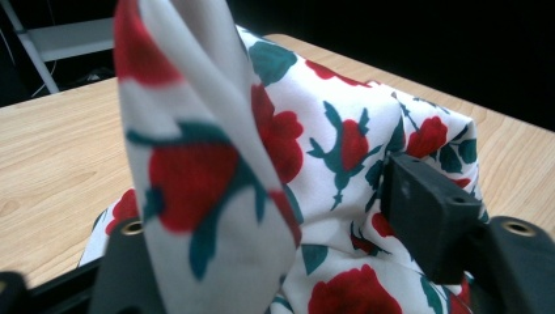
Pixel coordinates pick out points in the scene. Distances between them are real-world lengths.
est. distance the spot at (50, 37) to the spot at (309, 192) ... 67.4 in
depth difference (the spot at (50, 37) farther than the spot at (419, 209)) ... 48.4 in
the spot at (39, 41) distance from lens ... 50.7 in
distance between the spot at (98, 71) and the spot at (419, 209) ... 83.4 in
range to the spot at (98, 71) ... 69.5 in
